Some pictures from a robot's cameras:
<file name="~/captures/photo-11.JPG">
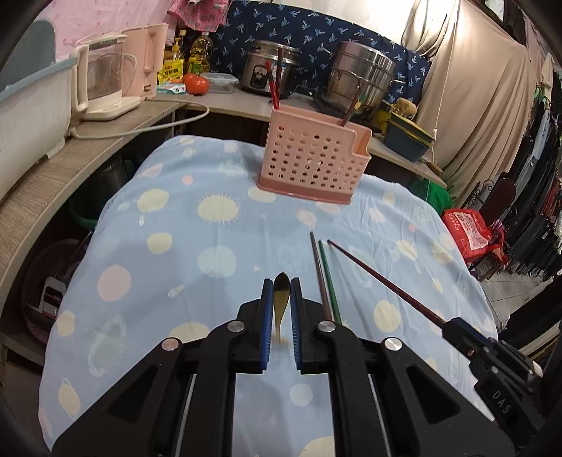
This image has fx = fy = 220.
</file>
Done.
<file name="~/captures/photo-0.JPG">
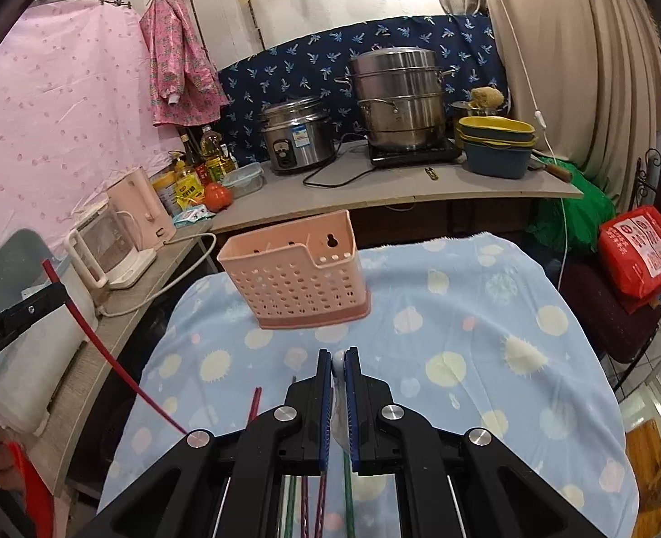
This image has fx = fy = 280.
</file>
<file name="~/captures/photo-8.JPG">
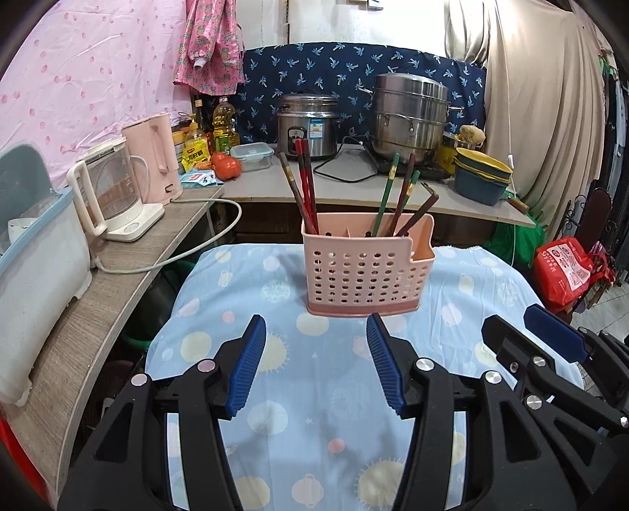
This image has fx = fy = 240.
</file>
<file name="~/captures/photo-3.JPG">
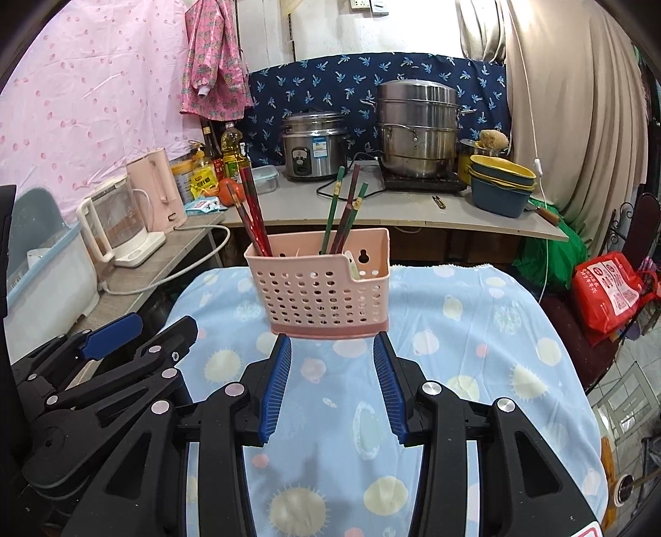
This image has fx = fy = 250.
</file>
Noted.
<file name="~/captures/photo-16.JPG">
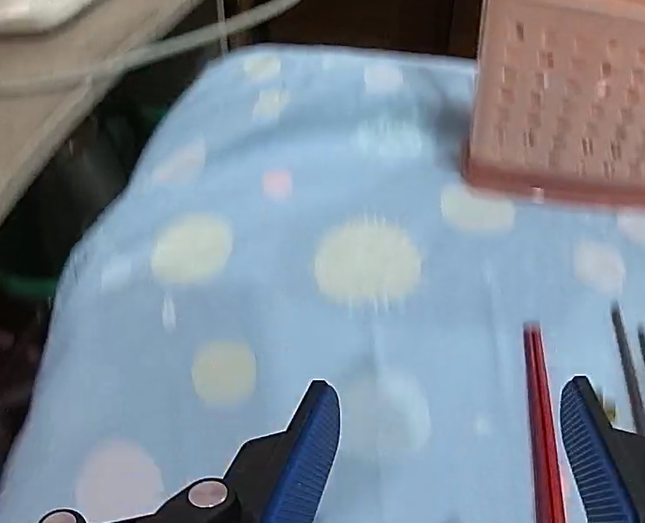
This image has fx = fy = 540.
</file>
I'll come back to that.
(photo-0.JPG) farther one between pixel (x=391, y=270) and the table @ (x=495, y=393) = Pixel (x=391, y=270).
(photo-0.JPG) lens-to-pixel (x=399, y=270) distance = 44 cm.
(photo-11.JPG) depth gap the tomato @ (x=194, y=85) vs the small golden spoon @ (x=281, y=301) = 49 cm.
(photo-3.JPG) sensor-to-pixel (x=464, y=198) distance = 75 cm.
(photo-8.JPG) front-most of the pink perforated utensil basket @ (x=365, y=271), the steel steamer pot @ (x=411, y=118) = The pink perforated utensil basket.
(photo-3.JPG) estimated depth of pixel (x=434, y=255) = 80 cm.
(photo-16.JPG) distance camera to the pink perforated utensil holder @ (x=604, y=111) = 28 cm.
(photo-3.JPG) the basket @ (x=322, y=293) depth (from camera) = 33 cm.
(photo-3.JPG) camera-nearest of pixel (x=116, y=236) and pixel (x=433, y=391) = Pixel (x=433, y=391).
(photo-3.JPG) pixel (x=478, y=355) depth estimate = 31 cm.
